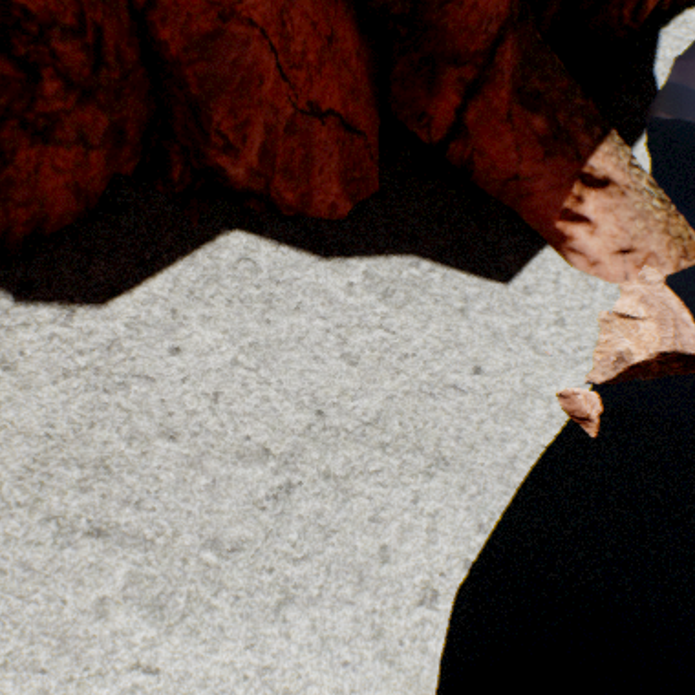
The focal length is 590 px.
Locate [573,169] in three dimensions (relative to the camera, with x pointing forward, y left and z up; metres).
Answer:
(12.97, -4.61, 3.65)

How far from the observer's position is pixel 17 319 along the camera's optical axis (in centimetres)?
768

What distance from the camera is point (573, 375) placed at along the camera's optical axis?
10911 millimetres

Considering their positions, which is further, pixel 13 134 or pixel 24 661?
pixel 13 134

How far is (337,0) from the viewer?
11.4 metres

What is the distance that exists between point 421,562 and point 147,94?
8.19 metres

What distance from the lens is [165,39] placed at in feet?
29.9

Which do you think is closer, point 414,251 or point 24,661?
point 24,661

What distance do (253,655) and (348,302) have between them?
5442mm

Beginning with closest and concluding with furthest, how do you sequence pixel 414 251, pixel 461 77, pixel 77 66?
1. pixel 77 66
2. pixel 414 251
3. pixel 461 77

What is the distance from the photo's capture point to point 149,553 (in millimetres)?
6786

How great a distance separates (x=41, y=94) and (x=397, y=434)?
6.95m

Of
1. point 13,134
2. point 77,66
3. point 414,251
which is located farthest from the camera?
point 414,251

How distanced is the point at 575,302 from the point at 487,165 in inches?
129

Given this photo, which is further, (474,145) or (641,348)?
(474,145)

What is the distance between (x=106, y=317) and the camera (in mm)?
8011

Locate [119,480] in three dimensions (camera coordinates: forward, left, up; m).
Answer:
(7.11, 2.91, -1.70)

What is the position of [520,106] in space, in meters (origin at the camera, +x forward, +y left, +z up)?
(12.95, -3.51, 4.95)

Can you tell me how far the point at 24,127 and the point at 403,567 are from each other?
789 cm

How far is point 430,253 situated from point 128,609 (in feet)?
25.2

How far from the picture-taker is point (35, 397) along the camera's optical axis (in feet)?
23.9

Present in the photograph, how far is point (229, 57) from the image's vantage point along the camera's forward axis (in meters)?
9.51

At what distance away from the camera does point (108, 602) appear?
20.9 ft
